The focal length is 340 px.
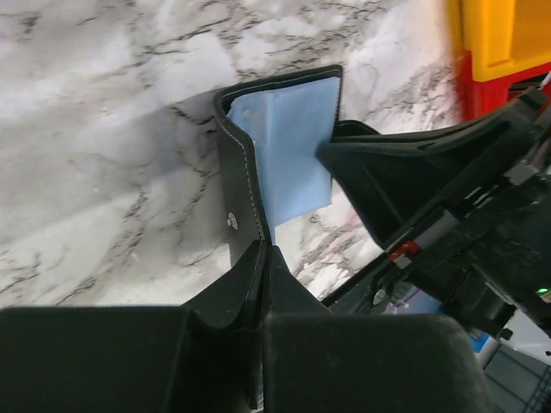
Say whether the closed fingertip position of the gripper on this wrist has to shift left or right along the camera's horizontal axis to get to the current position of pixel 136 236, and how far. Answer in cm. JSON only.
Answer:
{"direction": "left", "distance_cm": 6.8}

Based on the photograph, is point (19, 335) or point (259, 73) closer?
point (19, 335)

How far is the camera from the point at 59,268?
0.158m

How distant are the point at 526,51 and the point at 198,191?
303mm

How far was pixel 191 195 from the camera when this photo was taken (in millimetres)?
190

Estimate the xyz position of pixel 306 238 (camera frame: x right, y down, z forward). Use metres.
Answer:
(0.024, 0.024, 0.291)

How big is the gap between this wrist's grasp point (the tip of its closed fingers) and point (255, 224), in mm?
15

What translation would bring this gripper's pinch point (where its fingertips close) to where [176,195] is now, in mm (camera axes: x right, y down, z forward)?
(-49, -27, 34)

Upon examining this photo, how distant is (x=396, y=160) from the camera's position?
18.8cm

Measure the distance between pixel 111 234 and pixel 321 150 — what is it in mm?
138

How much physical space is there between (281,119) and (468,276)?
0.369 meters

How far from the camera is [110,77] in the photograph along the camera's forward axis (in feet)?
0.446

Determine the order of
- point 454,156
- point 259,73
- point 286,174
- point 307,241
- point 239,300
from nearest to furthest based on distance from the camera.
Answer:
point 239,300 → point 454,156 → point 259,73 → point 286,174 → point 307,241

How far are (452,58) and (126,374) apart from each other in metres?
0.376

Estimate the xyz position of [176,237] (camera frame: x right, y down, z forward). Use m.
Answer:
(-0.059, 0.016, 0.196)

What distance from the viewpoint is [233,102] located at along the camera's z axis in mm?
176

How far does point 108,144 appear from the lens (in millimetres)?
147

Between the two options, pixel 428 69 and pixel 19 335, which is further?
pixel 428 69

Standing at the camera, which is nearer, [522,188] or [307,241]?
[522,188]

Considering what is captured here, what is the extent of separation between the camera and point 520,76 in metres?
0.297

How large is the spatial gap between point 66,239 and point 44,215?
0.016m

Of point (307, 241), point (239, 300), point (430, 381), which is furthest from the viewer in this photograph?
point (307, 241)

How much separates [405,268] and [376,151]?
0.225 ft

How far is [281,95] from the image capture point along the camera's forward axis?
7.39 inches

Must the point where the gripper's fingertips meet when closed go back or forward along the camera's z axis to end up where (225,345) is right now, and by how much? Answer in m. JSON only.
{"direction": "back", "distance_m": 0.101}

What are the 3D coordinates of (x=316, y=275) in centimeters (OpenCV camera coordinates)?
(3.8, 6.4, 33.3)

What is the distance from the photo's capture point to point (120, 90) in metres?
0.141
